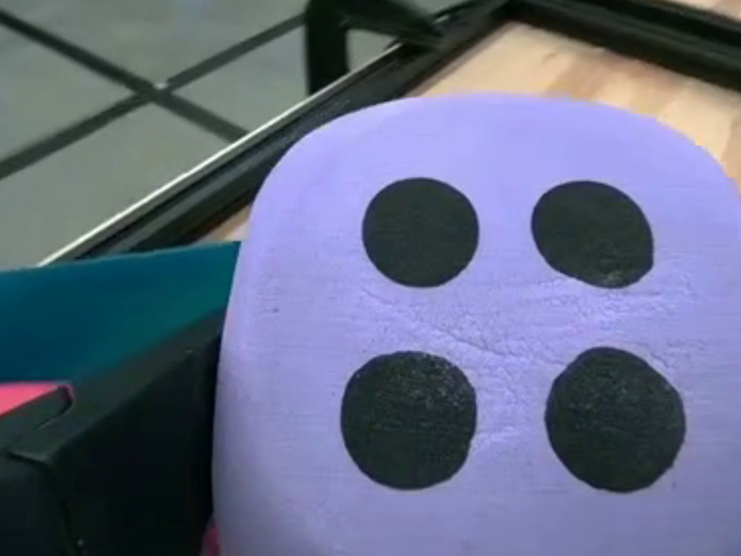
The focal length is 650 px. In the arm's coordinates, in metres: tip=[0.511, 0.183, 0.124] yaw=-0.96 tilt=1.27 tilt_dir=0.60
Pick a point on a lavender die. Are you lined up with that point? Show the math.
Lavender die: pixel (498, 337)
Going straight down, the gripper lands at: (503, 336)
Offset right in the picture ≈ -0.004 m
Offset up in the picture ≈ -0.018 m
Picture right, in the arm's axes = (cos(yaw), sin(yaw)) = (cos(-0.96), sin(-0.96)) = (0.574, -0.819)
Picture up, in the arm's axes = (-sin(yaw), cos(yaw)) = (0.819, 0.574)
Move = offset right · picture right + offset up · picture up = -0.004 · (0.574, -0.819) + (-0.018) · (0.819, 0.574) = (-0.017, -0.007) m
Goal = tip + move = (0.511, 0.183) + (-0.017, -0.007) = (0.494, 0.176) m
Length of the move = √((-0.017)² + (-0.007)²) = 0.018 m
Lined up (within 0.02 m)? 0.018 < 0.02, so yes
